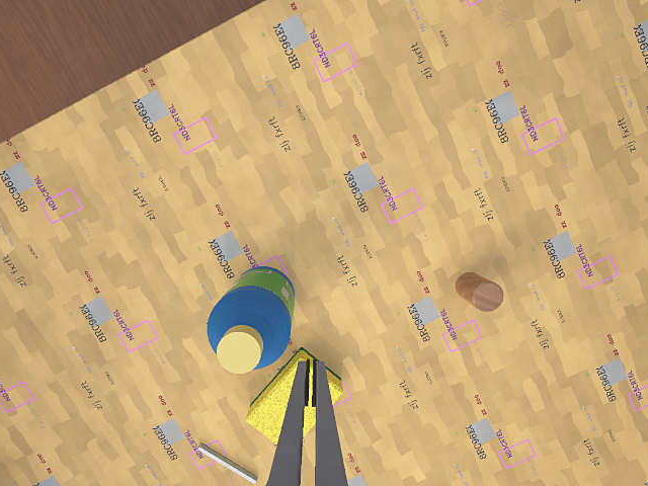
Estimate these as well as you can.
Between the bottle @ (252, 320) and the point at (472, 162), the nearer to the camera turns out to be the bottle @ (252, 320).
The sponge @ (277, 395) has a depth from the camera of 37 centimetres.
Along the camera's viewing axis, the cylinder @ (479, 292) is 35 centimetres out.
In this image, the depth of the point at (613, 185) is roughly 38 centimetres.
The point at (140, 58) sits deeper in the scene than the point at (440, 276), by 54 centimetres.
In the real scene, the sponge @ (277, 395) and the cylinder @ (479, 292) are separated by 22 centimetres, point to point.
In camera coordinates, the point at (75, 329) has a depth of 38 centimetres.
From the viewpoint of this photo, the point at (556, 479) is 42 centimetres away.
